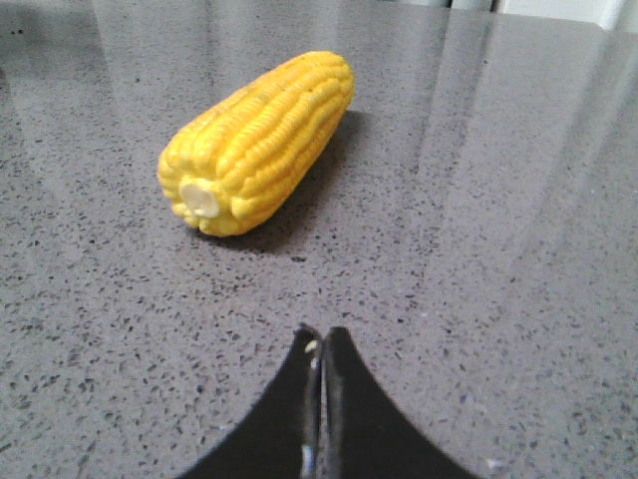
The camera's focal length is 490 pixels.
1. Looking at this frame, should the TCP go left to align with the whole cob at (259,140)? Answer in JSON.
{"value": true}
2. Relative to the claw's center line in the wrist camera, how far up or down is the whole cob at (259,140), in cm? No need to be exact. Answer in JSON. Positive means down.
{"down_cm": -4}
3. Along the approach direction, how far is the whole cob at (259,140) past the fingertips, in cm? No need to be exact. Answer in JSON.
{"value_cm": 10}
